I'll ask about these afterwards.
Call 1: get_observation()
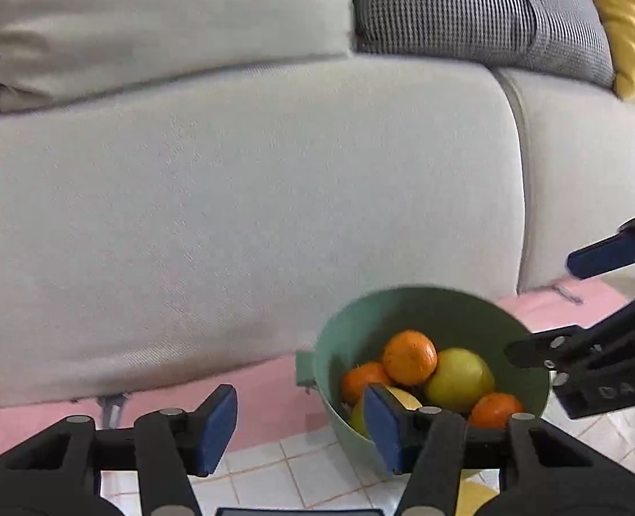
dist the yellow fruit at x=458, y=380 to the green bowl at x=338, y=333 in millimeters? approx. 114 mm
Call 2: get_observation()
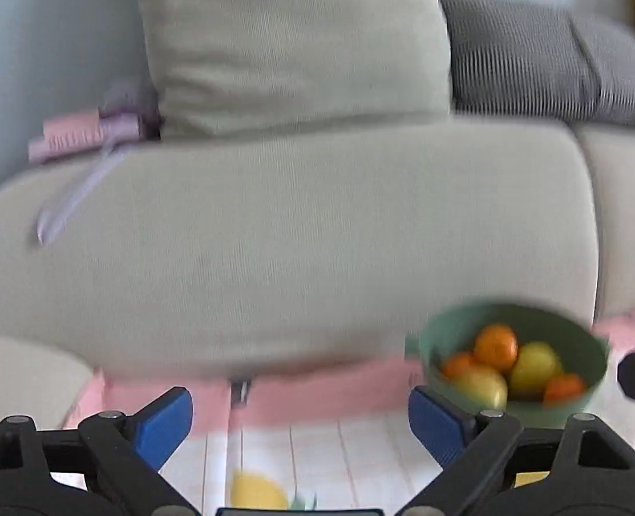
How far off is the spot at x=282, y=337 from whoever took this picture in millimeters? approx. 519 mm
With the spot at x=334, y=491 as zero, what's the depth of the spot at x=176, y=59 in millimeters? approx. 173 mm
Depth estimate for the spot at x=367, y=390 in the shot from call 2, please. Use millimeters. approx. 457 mm
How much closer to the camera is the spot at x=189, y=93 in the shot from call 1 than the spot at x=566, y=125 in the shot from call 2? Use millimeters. 200 mm
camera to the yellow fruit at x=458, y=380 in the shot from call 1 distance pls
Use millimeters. approx. 336 mm
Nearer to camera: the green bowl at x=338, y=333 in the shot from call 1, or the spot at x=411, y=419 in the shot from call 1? the spot at x=411, y=419 in the shot from call 1
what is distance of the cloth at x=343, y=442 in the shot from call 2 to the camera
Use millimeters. approx. 387 mm
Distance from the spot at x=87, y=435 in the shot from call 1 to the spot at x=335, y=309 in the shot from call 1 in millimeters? approx. 390 mm
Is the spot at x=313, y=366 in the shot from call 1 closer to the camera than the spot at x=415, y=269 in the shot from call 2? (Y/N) Y
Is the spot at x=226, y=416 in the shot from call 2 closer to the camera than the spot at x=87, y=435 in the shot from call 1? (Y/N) N
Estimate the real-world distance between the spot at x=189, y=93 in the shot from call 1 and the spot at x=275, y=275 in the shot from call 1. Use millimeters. approx. 207 mm
